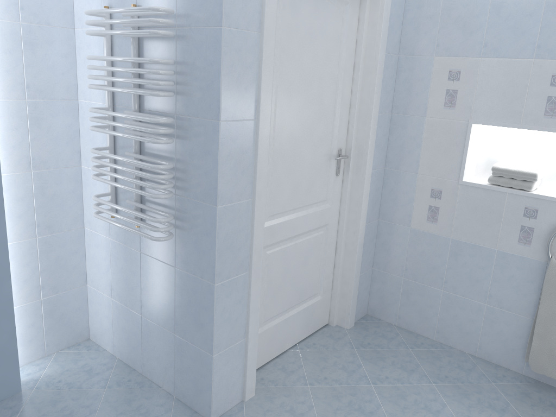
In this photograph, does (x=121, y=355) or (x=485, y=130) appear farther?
(x=485, y=130)

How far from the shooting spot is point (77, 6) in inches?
88.9

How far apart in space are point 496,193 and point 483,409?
1105 mm

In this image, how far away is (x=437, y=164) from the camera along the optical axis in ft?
9.08

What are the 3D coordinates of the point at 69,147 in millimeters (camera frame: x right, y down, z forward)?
(-1043, -303, 2413)

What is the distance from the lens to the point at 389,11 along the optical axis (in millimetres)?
2579

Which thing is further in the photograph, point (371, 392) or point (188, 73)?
point (371, 392)

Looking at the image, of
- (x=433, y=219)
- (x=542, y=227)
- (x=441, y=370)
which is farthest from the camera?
(x=433, y=219)

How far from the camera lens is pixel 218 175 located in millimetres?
1859

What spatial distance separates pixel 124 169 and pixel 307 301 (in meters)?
1.36

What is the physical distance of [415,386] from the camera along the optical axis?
250 centimetres

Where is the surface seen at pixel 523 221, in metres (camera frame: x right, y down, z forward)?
(1.29, 0.07, 2.53)

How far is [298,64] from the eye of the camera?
228cm

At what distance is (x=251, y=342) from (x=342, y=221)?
99cm

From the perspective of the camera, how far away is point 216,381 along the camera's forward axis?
2121 millimetres

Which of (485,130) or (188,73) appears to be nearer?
(188,73)

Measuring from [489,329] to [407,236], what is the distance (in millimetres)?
694

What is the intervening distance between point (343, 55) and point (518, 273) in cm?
150

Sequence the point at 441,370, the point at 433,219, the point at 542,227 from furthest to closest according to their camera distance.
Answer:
the point at 433,219
the point at 441,370
the point at 542,227

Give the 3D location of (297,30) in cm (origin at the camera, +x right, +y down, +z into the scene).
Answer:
(9, -82, 222)

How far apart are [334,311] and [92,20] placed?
2.09 metres

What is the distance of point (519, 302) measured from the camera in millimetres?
2614

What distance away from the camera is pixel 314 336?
293 cm
